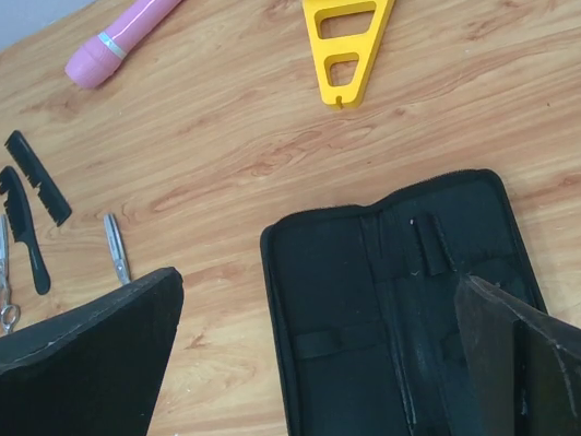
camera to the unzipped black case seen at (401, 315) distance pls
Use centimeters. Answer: 37.2 cm from the camera.
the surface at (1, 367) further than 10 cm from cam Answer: nope
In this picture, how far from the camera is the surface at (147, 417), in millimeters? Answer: It's about 128 mm away.
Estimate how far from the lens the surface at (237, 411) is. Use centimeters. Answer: 42.5 cm or so.
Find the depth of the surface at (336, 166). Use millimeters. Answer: Close to 448 mm.
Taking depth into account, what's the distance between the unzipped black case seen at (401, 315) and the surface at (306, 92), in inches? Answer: Straight line: 9.8 in.
